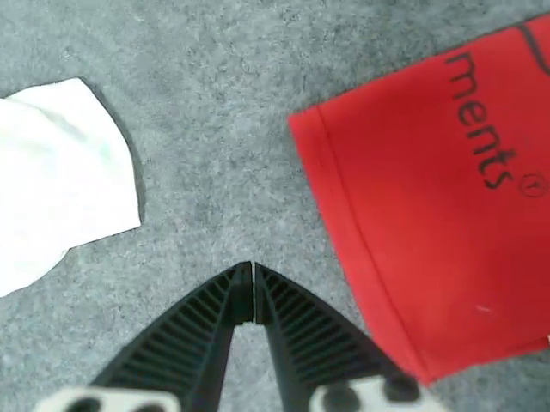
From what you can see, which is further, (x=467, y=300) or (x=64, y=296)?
(x=64, y=296)

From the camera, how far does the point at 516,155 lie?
182 millimetres

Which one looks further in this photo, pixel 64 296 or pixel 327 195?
pixel 64 296

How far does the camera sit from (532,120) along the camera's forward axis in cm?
18.0

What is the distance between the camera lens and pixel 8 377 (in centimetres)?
24.8

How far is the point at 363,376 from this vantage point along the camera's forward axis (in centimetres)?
8.1

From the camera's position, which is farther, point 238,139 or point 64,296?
point 64,296

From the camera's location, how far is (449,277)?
7.35 inches

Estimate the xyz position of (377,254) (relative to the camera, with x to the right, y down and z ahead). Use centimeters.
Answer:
(5.1, 2.4, 19.1)

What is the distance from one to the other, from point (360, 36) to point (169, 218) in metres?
0.14

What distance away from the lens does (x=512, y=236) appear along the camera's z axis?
0.18 m

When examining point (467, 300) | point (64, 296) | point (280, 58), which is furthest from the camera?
point (64, 296)

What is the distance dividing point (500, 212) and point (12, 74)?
0.29 meters

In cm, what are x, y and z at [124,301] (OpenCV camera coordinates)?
(-8.9, 5.6, 23.0)

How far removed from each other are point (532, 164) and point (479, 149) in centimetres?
2.4

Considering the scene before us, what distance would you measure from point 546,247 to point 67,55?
0.28 meters

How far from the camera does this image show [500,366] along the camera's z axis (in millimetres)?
193

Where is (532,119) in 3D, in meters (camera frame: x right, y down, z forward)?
(0.120, -0.040, 0.180)

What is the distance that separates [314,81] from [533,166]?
0.369ft

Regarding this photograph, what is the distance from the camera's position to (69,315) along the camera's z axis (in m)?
0.24

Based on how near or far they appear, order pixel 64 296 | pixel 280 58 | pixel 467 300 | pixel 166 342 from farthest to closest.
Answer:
pixel 64 296
pixel 280 58
pixel 467 300
pixel 166 342

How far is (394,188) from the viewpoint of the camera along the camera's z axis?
19.0cm

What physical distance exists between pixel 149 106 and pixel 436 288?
7.12 inches
